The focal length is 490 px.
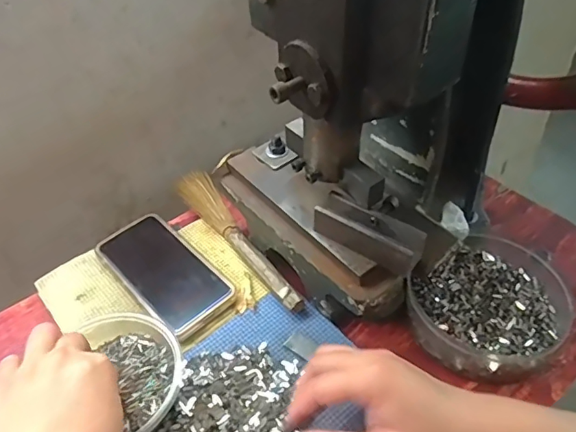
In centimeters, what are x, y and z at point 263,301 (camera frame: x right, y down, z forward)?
(-2.4, 8.3, 47.8)

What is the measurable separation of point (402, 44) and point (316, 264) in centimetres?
20.3

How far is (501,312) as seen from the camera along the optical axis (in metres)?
0.453

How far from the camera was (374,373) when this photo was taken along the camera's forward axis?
317 millimetres

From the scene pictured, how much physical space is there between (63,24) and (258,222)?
0.300 meters

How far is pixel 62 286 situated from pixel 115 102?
0.234 metres

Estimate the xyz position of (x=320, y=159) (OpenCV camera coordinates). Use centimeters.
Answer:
(2.7, -4.7, 41.2)

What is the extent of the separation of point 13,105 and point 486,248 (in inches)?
20.83

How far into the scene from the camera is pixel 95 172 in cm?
65.5

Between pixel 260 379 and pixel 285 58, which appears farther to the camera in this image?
pixel 260 379

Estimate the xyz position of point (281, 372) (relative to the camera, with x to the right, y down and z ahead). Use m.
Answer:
(-0.006, 0.131, 0.416)

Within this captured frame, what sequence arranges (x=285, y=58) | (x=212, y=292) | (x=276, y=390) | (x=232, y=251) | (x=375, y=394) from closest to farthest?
1. (x=375, y=394)
2. (x=285, y=58)
3. (x=276, y=390)
4. (x=212, y=292)
5. (x=232, y=251)

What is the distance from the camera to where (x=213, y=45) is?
62.1 cm

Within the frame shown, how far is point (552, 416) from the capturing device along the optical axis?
333mm

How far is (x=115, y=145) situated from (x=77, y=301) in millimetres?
233

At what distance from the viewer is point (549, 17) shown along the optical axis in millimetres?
835

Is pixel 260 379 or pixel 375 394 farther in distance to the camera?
pixel 260 379

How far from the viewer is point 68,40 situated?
0.537 m

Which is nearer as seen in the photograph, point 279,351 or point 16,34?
point 279,351

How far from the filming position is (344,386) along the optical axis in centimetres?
32.0

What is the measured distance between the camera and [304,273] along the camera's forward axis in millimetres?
451

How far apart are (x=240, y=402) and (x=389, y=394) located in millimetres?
136

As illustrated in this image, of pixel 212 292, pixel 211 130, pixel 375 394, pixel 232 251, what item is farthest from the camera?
pixel 211 130
